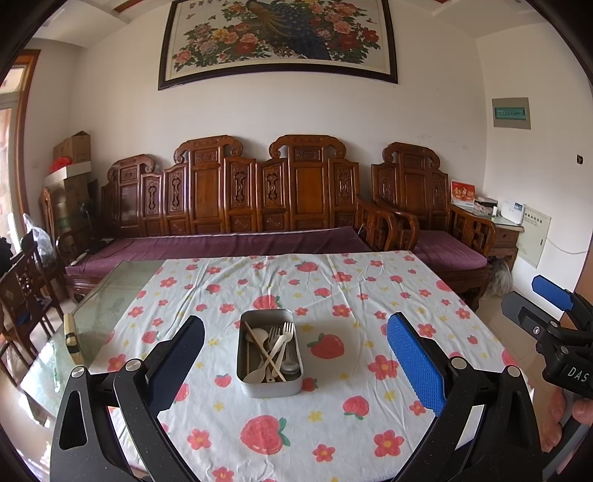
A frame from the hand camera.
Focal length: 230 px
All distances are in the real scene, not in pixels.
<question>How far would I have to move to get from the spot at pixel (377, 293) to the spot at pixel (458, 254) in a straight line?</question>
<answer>Roughly 817 mm in a straight line.</answer>
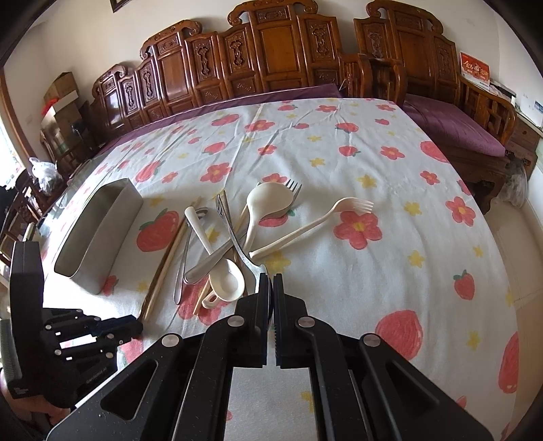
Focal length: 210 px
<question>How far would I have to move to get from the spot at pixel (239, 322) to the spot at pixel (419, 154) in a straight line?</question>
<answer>Roughly 379 mm in a straight line.</answer>
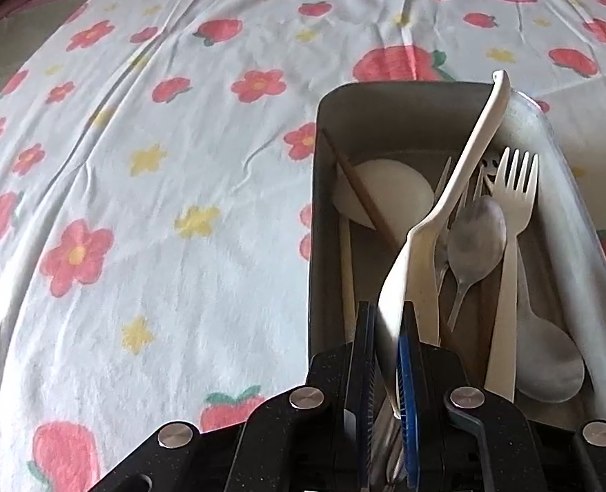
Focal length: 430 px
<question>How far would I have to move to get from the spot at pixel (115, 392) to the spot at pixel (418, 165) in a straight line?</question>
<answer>Roughly 206 mm in a straight line.</answer>
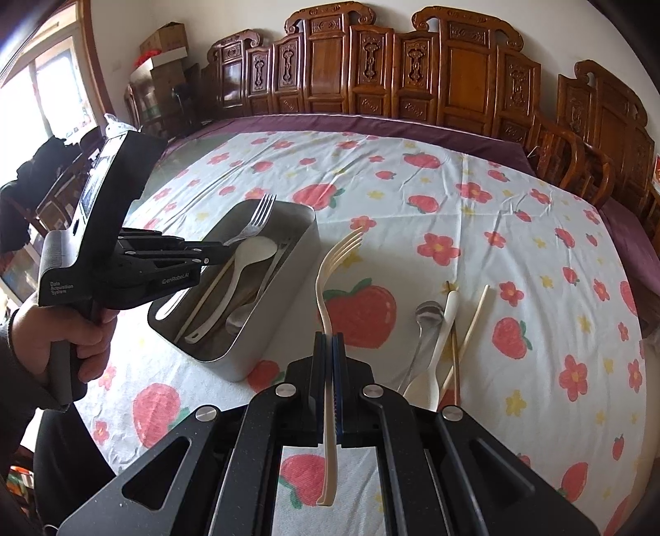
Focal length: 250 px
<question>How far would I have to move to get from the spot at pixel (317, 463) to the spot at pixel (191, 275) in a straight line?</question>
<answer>Roughly 175 mm in a straight line.</answer>
